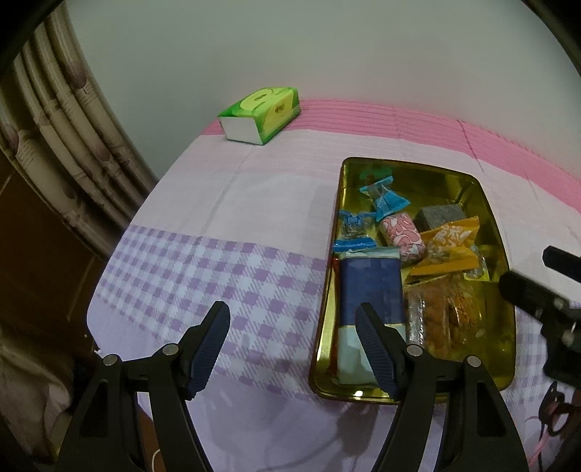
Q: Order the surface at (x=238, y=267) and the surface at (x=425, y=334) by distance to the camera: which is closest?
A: The closer one is the surface at (x=425, y=334).
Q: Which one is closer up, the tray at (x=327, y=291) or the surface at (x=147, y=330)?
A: The tray at (x=327, y=291) is nearer the lens.
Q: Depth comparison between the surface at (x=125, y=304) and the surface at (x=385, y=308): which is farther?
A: My answer is the surface at (x=125, y=304).
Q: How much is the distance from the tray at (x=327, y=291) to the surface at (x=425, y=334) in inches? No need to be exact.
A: My estimate is 4 inches.
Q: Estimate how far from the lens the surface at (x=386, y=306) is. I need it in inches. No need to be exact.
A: That's 6 inches.
